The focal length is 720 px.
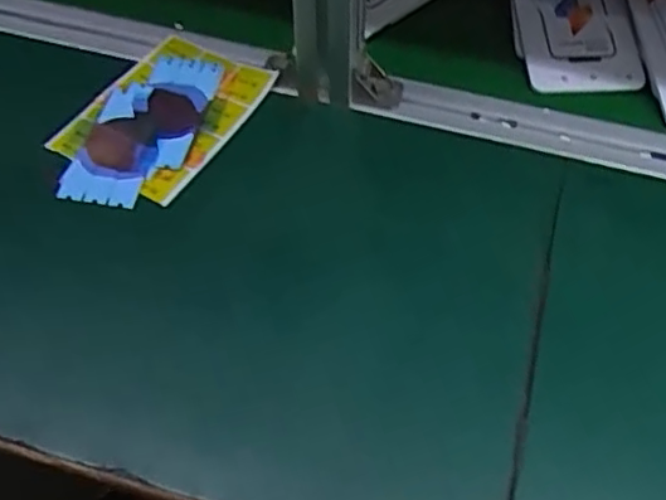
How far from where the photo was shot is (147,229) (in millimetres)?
487

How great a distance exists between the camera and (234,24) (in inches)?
22.39

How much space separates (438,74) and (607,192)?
6.81 inches

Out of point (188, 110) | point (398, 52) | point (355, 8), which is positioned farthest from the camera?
point (398, 52)

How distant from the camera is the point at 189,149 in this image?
0.491 metres

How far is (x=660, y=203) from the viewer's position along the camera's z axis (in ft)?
1.600

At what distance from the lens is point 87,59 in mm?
563

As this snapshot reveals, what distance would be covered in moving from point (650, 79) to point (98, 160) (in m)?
0.397

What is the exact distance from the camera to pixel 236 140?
513mm

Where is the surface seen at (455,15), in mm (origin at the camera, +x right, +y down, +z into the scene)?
(100, -191, 588)

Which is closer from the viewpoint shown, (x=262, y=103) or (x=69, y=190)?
(x=69, y=190)

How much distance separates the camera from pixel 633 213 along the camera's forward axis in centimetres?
48.4

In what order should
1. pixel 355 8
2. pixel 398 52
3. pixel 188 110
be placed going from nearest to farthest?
pixel 355 8 → pixel 188 110 → pixel 398 52

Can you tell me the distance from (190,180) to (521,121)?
23.7cm

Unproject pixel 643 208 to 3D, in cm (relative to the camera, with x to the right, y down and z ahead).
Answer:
(21.2, -2.8, 48.7)

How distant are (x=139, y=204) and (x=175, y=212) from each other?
2.4 centimetres

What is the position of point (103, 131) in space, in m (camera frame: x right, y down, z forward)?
(-0.157, -0.081, 0.502)

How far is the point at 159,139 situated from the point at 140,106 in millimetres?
37

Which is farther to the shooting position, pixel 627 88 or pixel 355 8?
pixel 627 88

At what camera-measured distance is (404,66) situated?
1.904ft

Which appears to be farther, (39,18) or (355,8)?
(39,18)

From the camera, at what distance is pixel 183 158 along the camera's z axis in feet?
1.624

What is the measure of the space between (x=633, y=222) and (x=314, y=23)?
9.89 inches
